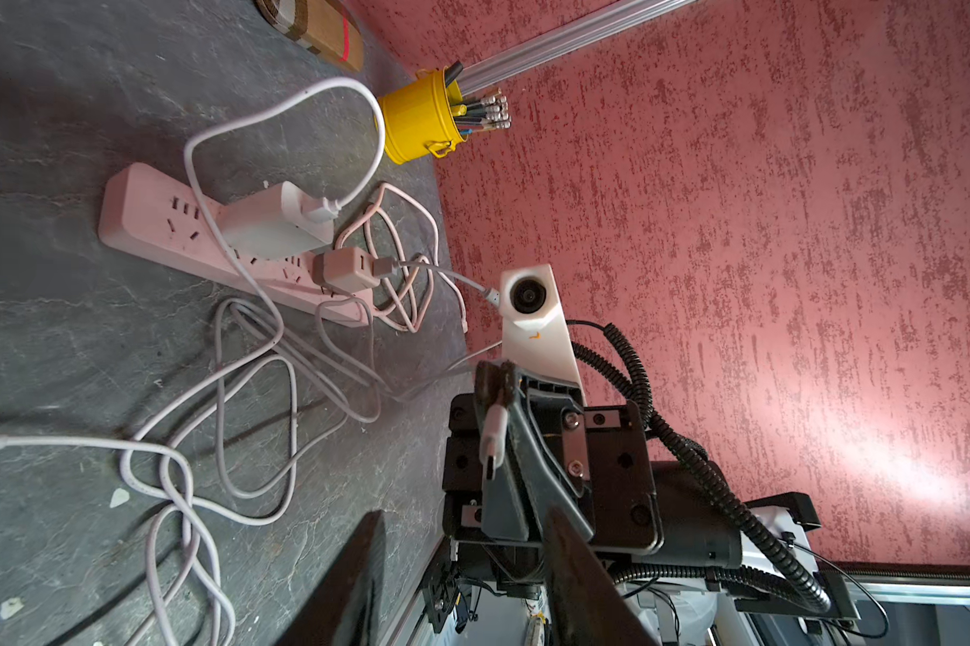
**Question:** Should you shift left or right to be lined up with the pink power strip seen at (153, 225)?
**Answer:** left

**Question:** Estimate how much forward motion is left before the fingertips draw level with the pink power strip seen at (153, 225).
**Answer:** 0.145 m

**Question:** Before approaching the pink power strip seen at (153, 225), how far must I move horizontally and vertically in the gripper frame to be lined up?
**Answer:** 0.176 m to the left, 0.040 m up

